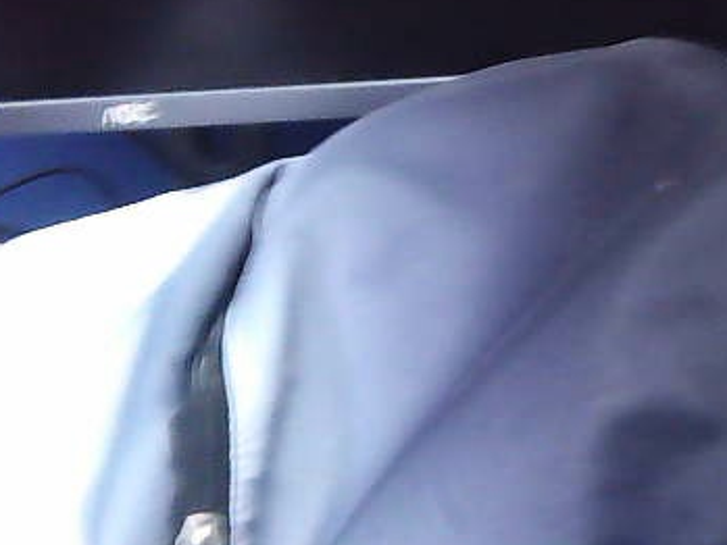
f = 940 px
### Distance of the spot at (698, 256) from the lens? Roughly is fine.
22 centimetres

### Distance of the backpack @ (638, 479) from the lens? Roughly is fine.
19 centimetres

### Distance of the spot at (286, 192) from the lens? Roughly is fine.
34 centimetres

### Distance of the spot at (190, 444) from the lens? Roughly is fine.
25 centimetres

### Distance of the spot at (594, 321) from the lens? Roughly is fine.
22 centimetres

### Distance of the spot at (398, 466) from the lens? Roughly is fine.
23 centimetres

